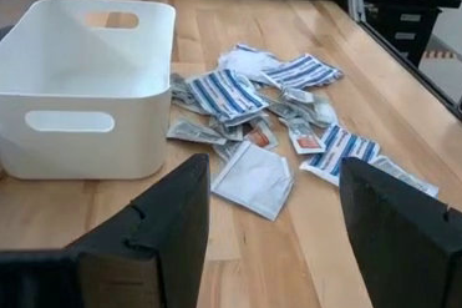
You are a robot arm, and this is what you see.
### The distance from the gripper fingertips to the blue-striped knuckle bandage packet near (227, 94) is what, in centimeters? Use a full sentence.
The distance separating the blue-striped knuckle bandage packet near (227, 94) from the fingertips is 30.8 centimeters.

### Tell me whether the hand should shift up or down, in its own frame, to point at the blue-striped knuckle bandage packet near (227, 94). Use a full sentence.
To aim directly at the blue-striped knuckle bandage packet near (227, 94), the end effector must shift, in its own frame, down.

